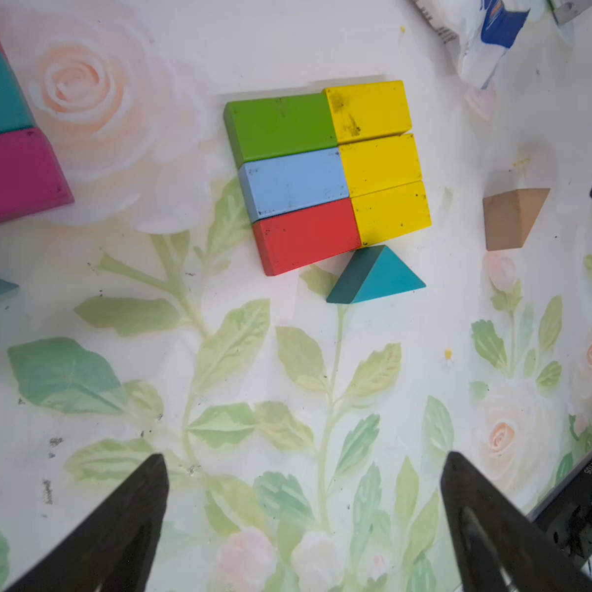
Q1. Nearer to the end effector: the light blue block near (295, 179) or the teal triangle?
A1. the teal triangle

Q2. To line the hand up with the green block near (282, 125), how far left or right, and how far up or down (metres)?
A2. left: 0.015 meters / up: 0.080 meters

Q3. The red block near (306, 235) within 0.07 meters of the fingers' ends? Reply YES or NO.
A3. NO

Q4. How far forward along the gripper's pointing direction does the green block near (282, 125) sit relative to the gripper's fingertips (metres)?
A4. approx. 0.143 meters

